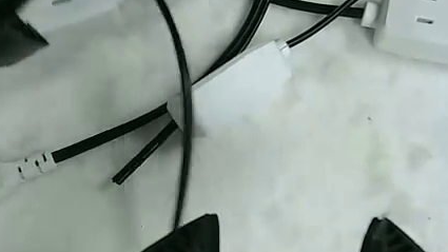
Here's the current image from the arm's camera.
When the wide socket block at (x=437, y=16) is dragged toward the photo's centre, which side of it leads, right or left?
Answer: left
Assuming x increases rightward, does the wide socket block at (x=437, y=16) have a larger x-coordinate than the image's centre pixel?
Answer: yes
